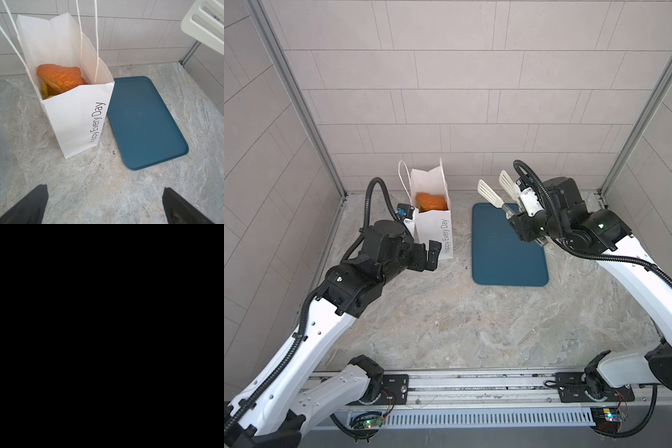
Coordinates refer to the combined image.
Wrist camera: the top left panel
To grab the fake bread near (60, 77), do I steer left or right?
Left
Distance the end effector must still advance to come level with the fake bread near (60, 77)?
About 21.2 cm
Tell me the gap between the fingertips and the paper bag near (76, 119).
About 16.3 cm
